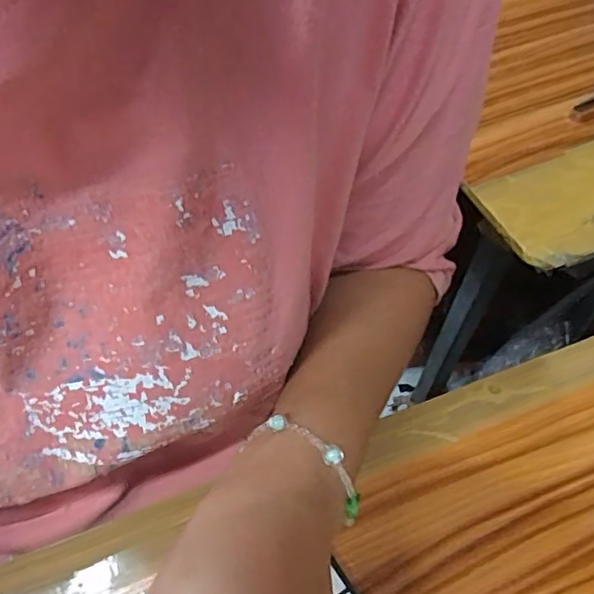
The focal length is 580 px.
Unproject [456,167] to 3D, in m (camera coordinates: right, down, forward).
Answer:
(0.079, -0.063, 0.302)

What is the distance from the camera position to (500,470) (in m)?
0.337

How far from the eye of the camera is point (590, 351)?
1.267 ft

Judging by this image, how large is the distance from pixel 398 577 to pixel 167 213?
225 mm

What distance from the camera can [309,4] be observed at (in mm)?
179

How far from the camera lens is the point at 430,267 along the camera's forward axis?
34.3 centimetres

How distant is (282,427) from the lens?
0.742 feet

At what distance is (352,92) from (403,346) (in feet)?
0.504

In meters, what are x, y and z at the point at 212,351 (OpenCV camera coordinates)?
(-0.035, 0.023, 0.232)

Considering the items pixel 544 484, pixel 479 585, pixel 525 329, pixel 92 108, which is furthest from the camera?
pixel 525 329

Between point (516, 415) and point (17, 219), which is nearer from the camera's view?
point (17, 219)

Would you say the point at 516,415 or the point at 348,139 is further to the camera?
the point at 516,415

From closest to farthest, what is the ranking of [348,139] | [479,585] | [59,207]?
1. [59,207]
2. [348,139]
3. [479,585]

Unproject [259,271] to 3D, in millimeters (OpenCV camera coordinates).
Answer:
(-15, -9, 224)

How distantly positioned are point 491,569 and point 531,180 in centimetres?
31.6

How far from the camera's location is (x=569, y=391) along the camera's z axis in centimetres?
37.4

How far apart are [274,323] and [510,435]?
7.53 inches

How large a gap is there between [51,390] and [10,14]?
0.461 feet

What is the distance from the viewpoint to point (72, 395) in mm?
233

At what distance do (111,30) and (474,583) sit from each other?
298mm

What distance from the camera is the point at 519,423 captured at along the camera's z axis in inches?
14.11

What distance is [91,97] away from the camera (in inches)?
6.51

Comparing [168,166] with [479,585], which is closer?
[168,166]
